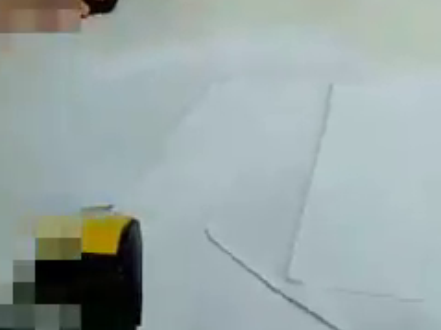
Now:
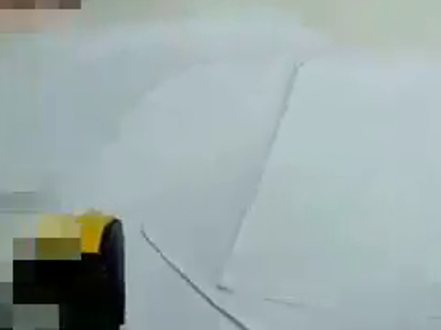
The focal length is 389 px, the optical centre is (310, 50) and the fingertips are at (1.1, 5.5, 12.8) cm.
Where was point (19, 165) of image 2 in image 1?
[75, 186]
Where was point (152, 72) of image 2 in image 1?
[182, 91]
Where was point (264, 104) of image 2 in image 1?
[295, 121]
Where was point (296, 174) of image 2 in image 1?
[340, 182]
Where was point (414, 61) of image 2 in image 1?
[437, 75]
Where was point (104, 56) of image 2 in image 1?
[139, 75]
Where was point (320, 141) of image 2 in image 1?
[357, 152]
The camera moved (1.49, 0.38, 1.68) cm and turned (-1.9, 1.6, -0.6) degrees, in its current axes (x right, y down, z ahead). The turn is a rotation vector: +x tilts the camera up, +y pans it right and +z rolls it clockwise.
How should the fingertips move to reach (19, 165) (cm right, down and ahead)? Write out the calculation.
Match in image 1: (75, 186)
Lens distortion: too large to triangulate
Depth by eye ≈ 15.9 cm
Right of the camera ≈ -15.7 cm
Down from the camera ≈ 6.2 cm
Offset = (right, down, depth) − fingertips = (-15.7, 6.2, 15.9) − (1.1, 5.5, 12.8) = (-16.8, 0.7, 3.1) cm
Between the fingers? no
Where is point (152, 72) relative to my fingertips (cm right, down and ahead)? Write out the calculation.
Match in image 1: (182, 91)
Lens distortion: too large to triangulate
Depth by eye ≈ 27.3 cm
Right of the camera ≈ -11.8 cm
Down from the camera ≈ 1.6 cm
Offset = (right, down, depth) − fingertips = (-11.8, 1.6, 27.3) − (1.1, 5.5, 12.8) = (-12.9, -3.9, 14.5) cm
Between the fingers? no
